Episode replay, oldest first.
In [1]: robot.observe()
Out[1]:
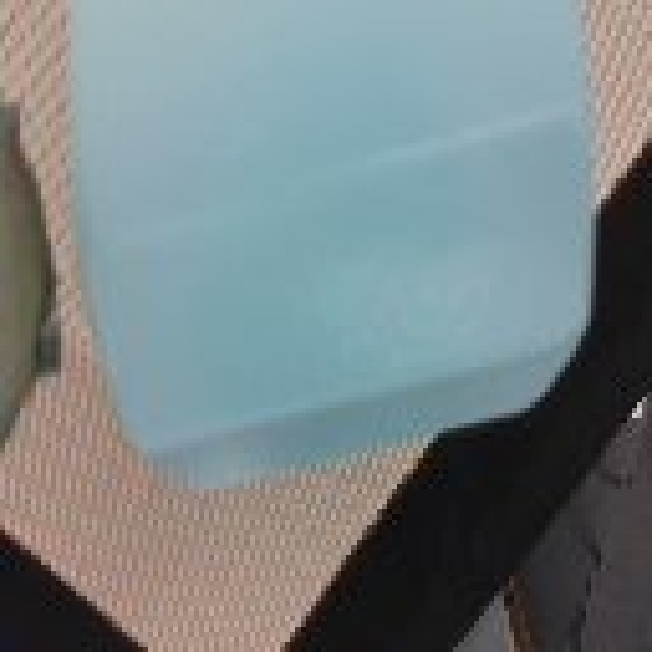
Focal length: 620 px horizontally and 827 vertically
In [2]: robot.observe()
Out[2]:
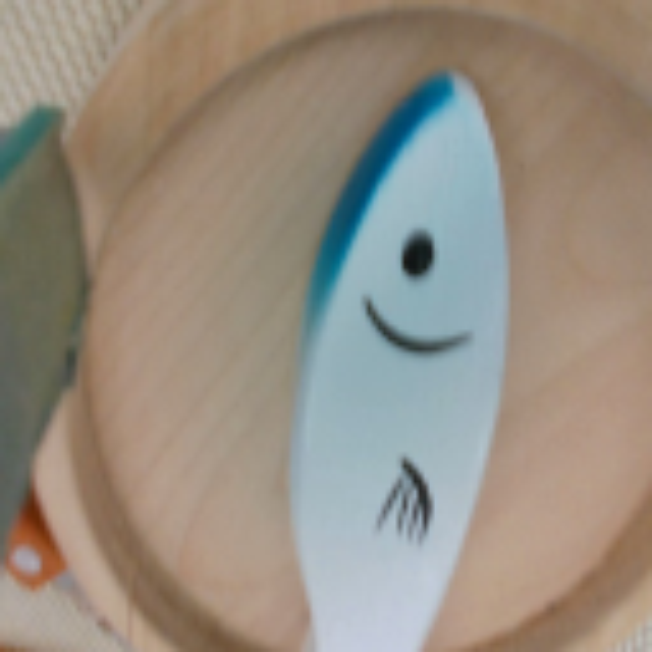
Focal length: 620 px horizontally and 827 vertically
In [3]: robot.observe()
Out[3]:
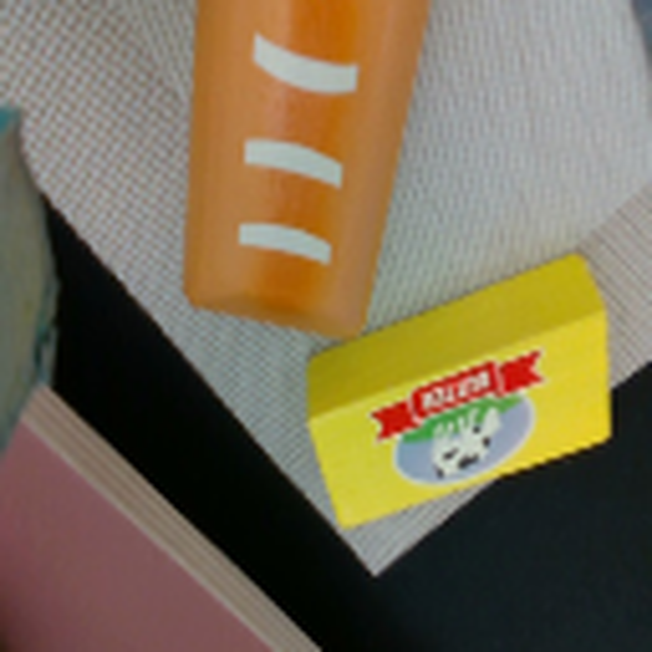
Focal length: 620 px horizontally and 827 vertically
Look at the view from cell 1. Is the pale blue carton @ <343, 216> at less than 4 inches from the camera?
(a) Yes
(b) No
(a)
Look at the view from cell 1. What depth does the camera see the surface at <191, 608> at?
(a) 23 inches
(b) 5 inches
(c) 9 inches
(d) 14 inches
(b)
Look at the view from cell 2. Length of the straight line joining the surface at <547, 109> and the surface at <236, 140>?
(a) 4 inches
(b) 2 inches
(b)
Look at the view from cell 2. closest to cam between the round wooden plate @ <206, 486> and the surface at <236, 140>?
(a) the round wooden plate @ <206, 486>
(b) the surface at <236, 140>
(b)
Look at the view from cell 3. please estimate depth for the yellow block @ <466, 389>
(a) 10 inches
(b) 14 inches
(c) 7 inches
(c)
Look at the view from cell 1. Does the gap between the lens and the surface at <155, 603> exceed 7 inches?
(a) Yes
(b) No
(b)
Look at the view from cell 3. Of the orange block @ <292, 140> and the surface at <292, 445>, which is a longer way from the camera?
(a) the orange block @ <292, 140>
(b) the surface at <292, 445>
(b)
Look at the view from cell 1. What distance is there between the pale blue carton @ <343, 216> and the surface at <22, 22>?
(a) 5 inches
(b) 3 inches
(b)
